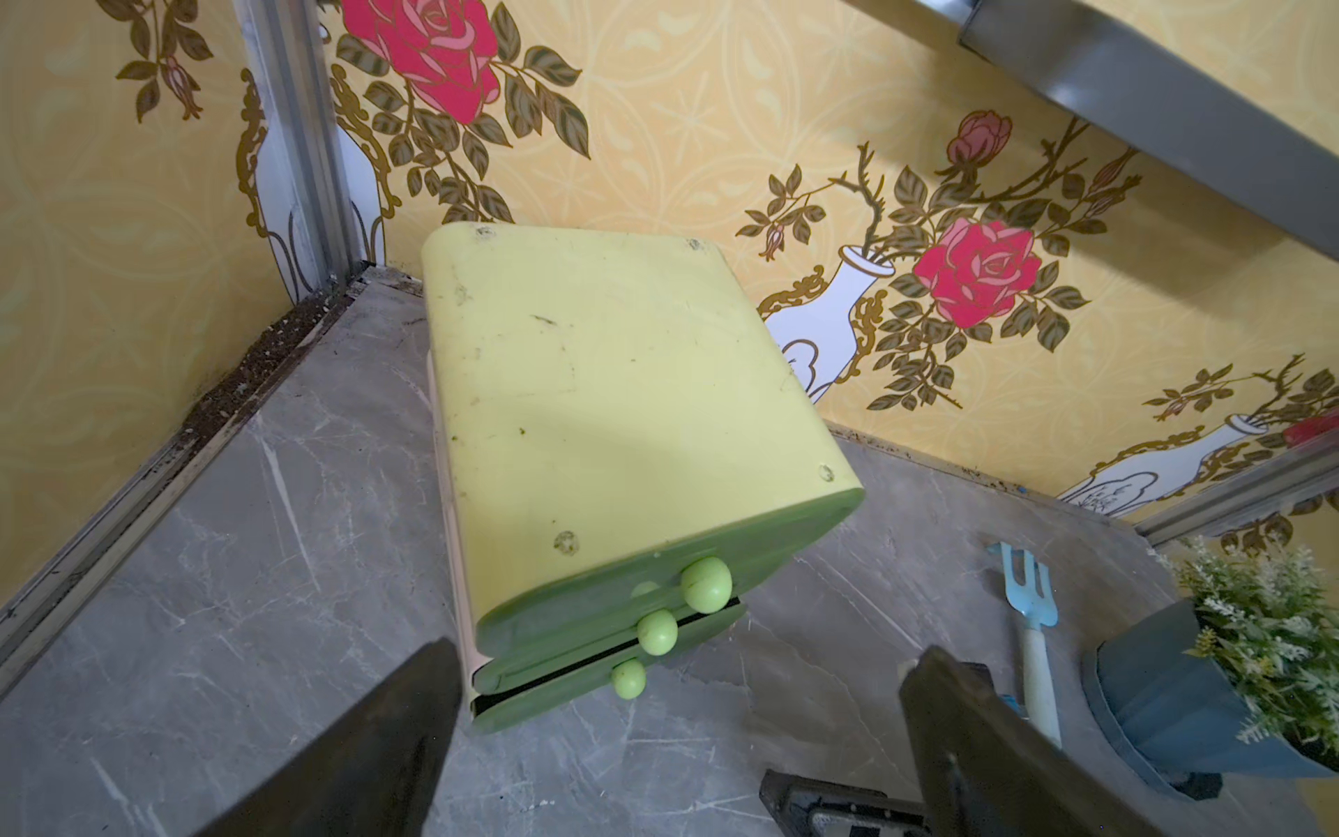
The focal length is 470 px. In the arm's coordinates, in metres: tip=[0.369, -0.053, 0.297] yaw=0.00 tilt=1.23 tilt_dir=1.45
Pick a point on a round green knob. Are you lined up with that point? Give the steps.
Round green knob: pixel (708, 573)
Where the gripper would land if it went straight down: (520, 802)
Offset right in the picture ~ 0.049 m
Offset up in the picture ~ 0.064 m
Picture right, in the arm's axes = (cos(yaw), sin(yaw)) = (cos(0.00), sin(0.00)) = (1.000, 0.000)
Picture up, in the arm's axes = (-sin(yaw), cos(yaw)) = (0.000, 1.000)
Move = offset right * picture right + offset up * picture up = 0.049 * (1.000, 0.000) + 0.064 * (0.000, 1.000) = (0.049, 0.064) m
Target = tip + move = (0.369, -0.053) + (0.049, 0.064) = (0.418, 0.011) m
Distance to move = sqrt(0.049**2 + 0.064**2) = 0.081 m
Lined up (within 0.02 m)? 0.081 >= 0.02, so no
